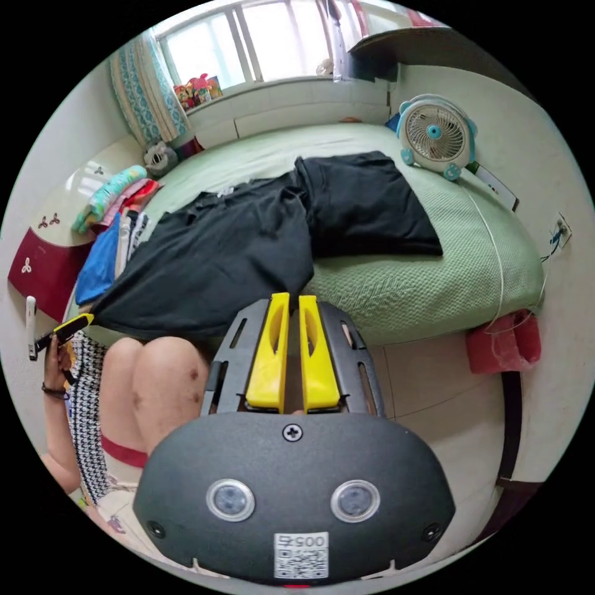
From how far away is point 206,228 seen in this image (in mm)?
368

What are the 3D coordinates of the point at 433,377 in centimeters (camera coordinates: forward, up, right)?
(54.6, -31.7, 55.7)

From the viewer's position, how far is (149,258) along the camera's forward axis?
1.154 ft

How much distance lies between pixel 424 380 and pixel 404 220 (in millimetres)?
637

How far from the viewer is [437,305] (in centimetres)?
24.2

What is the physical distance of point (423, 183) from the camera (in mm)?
351

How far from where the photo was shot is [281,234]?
285 millimetres

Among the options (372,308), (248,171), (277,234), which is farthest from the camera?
(248,171)

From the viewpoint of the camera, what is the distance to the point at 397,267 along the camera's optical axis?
258 millimetres

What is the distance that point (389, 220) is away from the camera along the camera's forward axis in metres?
0.260

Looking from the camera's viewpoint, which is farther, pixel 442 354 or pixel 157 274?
pixel 442 354

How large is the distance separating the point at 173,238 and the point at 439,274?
62.2 centimetres

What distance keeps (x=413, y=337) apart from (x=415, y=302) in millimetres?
68

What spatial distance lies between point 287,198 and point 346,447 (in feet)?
1.227

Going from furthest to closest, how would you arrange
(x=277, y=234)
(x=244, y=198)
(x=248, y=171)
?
(x=248, y=171), (x=244, y=198), (x=277, y=234)

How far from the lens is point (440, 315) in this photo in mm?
244

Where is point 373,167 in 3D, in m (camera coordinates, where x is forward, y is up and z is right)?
(0.324, 0.323, 0.180)

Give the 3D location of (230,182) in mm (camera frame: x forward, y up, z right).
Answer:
(500, 418, -244)

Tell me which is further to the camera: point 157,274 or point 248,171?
point 248,171

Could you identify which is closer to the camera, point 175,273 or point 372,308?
point 372,308

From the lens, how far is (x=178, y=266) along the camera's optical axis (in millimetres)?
322

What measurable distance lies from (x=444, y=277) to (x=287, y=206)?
0.321m

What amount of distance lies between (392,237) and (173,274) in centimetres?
43.1
